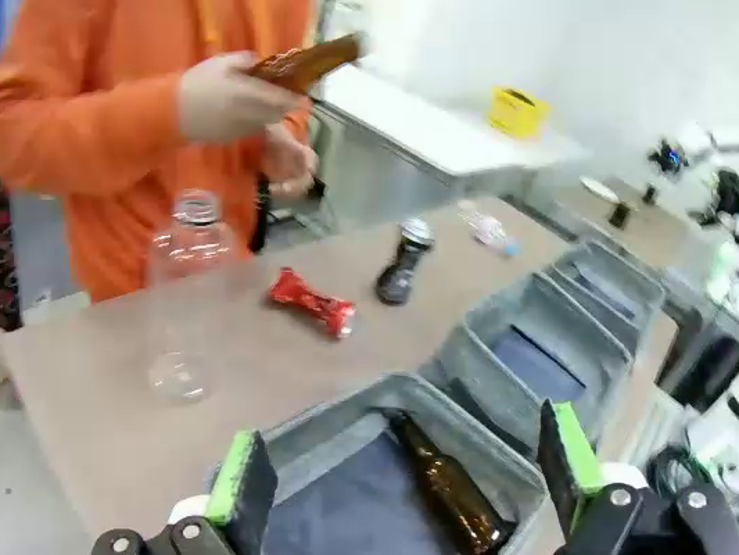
Of the point at column 677, row 226 and the point at column 461, row 479, which lies nearer to the camera?
I'd say the point at column 461, row 479.
Of the point at column 508, row 54 and the point at column 340, row 378, which lies nearer to the camera?
I'd say the point at column 340, row 378.
Of the point at column 266, row 13 and the point at column 445, row 226, which lies nearer to the camera?
I'd say the point at column 266, row 13.
Depth reading at the point at column 552, row 157?
The depth is 227.4 cm.
How far from the point at column 508, row 54 is the point at column 445, row 226?
roughly 214.2 cm
Determine the distance from the point at column 340, row 378 to the point at column 552, row 157.
About 201.9 cm, straight-line.
Estimate the distance that separates the point at column 461, row 479 and the point at column 677, row 226.
It's about 248.1 cm.
